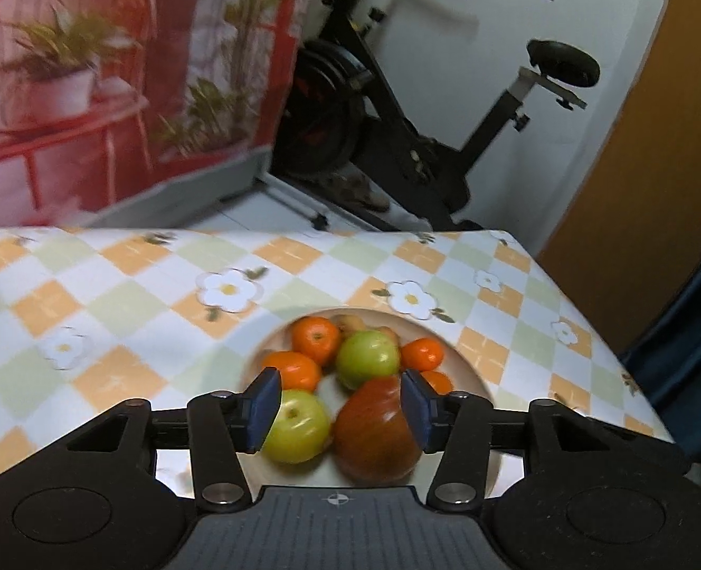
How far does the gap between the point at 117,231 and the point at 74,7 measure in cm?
48.8

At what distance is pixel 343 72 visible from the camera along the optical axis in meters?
1.07

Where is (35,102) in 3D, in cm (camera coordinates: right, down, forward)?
(-56.1, -32.8, 48.0)

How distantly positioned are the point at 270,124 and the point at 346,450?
1135 millimetres

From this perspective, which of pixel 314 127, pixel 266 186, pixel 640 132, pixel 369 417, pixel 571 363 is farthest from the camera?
pixel 266 186

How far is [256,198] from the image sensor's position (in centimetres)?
131.7

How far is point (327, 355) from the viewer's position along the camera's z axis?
0.28m

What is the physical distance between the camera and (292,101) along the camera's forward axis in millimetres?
1203

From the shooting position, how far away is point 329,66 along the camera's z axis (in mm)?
1079

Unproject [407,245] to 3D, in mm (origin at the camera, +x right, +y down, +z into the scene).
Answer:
(68, -47, 471)

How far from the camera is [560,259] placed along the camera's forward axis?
757mm

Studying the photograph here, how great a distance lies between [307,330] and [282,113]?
114.1 centimetres

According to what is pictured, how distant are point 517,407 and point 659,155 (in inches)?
23.37

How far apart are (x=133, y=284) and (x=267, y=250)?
0.14 meters

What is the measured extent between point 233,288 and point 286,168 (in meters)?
1.10

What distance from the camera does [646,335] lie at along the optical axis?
27.52 inches

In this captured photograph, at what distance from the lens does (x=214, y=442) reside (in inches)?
3.07

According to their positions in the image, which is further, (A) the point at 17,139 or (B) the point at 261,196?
(B) the point at 261,196

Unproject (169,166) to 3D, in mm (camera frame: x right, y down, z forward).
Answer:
(-459, -302, 897)

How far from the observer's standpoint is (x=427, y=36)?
1.15 meters

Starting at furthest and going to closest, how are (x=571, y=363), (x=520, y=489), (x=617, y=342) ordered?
(x=617, y=342) > (x=571, y=363) > (x=520, y=489)

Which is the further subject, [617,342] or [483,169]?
[483,169]

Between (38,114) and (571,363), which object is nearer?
(571,363)
